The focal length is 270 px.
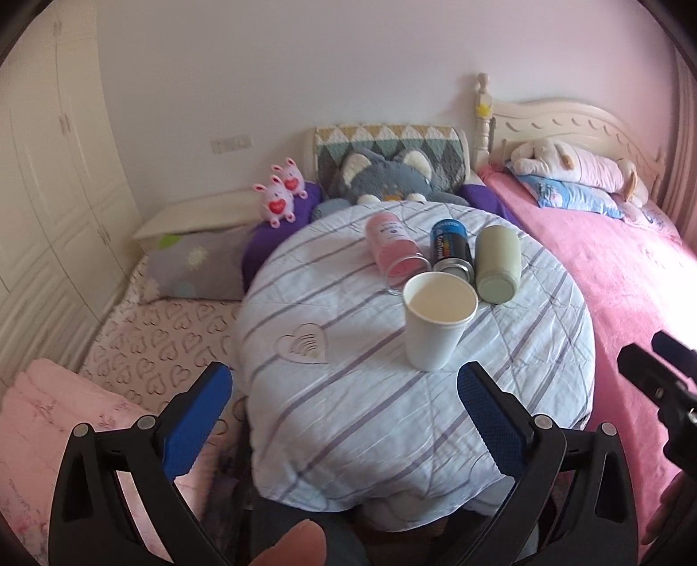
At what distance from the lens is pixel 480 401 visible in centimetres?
8.7

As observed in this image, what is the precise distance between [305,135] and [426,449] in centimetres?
138.1

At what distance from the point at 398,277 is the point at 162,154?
172.1cm

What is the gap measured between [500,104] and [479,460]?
4.637 ft

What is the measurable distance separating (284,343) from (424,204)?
17.57 inches

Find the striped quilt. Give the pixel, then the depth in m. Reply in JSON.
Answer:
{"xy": [349, 415], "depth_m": 0.250}

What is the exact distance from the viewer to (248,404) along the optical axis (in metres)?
0.31

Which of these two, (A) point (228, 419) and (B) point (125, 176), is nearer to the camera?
(A) point (228, 419)

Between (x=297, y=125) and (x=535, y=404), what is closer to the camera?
(x=535, y=404)

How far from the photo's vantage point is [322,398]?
0.27 m

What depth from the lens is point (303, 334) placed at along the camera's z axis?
333mm

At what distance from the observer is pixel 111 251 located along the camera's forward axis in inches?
51.28

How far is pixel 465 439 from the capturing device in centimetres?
21.6

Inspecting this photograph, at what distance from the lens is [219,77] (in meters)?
1.00

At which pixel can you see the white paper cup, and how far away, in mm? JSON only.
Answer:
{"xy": [438, 322], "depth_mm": 221}

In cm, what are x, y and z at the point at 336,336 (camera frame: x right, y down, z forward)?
(-1.5, 6.5, 32.7)

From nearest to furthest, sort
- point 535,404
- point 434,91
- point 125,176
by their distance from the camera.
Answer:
1. point 535,404
2. point 434,91
3. point 125,176

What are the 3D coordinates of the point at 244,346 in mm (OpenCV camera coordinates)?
(-137, 84, 337)

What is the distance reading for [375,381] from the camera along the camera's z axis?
0.28m
